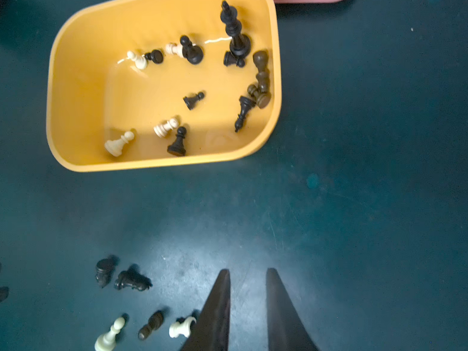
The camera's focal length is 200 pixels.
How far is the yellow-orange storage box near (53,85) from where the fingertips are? 10.7 inches from the fingertips.
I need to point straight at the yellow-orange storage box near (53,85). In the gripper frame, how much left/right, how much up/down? Shift 8.0 inches to the left and 2.6 inches up.
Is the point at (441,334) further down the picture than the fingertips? Yes.
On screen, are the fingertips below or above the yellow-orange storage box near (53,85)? The fingertips appear below the yellow-orange storage box near (53,85) in the photo.
